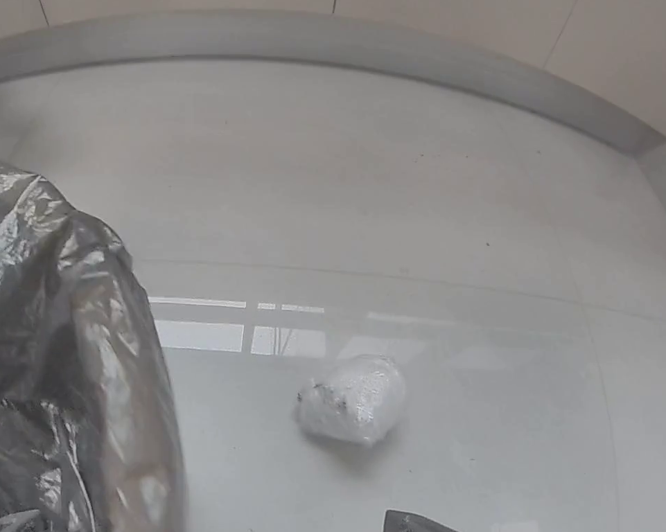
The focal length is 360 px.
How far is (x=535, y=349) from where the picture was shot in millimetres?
408

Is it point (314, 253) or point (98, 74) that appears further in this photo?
point (98, 74)

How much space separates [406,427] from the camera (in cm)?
31.7

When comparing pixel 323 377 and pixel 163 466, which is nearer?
pixel 163 466

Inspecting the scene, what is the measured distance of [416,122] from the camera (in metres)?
0.60

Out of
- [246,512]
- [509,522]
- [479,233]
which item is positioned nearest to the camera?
[246,512]

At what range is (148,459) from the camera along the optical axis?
50mm

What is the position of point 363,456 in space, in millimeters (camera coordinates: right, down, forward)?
(34, 161, 292)

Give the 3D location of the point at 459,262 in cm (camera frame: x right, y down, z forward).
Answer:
(15.1, -0.6, 44.3)

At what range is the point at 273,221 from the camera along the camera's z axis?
409mm

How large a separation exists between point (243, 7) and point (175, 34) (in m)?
0.14

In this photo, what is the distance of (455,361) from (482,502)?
0.14m

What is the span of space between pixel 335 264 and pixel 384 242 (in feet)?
0.23

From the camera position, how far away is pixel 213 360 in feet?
0.99

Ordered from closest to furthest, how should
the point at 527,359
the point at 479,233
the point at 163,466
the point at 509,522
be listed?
the point at 163,466, the point at 509,522, the point at 527,359, the point at 479,233

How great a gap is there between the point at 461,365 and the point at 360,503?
0.17 m

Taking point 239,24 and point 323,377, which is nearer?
point 323,377

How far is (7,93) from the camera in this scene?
0.48 m

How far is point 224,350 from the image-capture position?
0.31 metres

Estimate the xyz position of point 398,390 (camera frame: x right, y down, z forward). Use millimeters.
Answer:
(58, 100, 297)

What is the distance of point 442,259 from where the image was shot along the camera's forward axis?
43.8 centimetres

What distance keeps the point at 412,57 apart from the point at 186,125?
1.414ft

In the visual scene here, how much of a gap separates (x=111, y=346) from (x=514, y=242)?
0.52 meters
